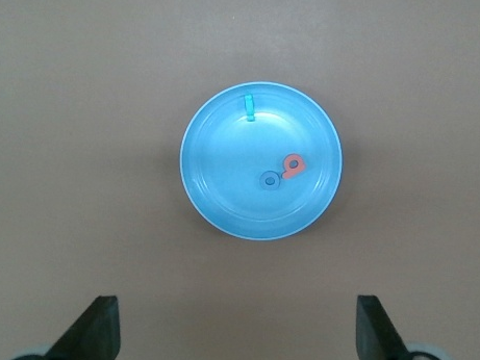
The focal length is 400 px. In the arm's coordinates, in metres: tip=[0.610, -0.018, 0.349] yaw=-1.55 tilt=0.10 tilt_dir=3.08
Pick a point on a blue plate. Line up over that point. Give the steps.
Blue plate: at (259, 150)
Going straight down, the gripper lands at: (258, 148)
Error right in the picture ≈ 0.001 m
Error up in the picture ≈ -0.002 m
Picture right, in the arm's axes = (cos(yaw), sin(yaw)) = (cos(-1.55), sin(-1.55)) = (0.021, -1.000)
Picture up, in the arm's axes = (-sin(yaw), cos(yaw)) = (1.000, 0.021)
Move = error right × picture right + error up × picture up = 0.001 × (0.021, -1.000) + (-0.002) × (1.000, 0.021) = (-0.002, -0.001) m
Target = tip + move = (0.610, -0.018) + (-0.002, -0.001) = (0.608, -0.019) m
Length of the move = √((-0.002)² + (-0.001)²) = 0.002 m
Lined up already (within 0.02 m)? 0.002 < 0.02, so yes
